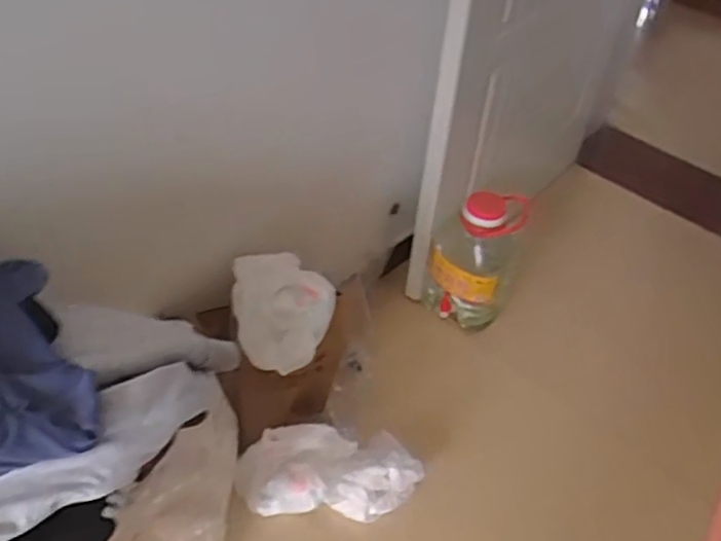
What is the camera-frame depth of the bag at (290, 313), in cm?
115.1
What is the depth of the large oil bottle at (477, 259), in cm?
149.0
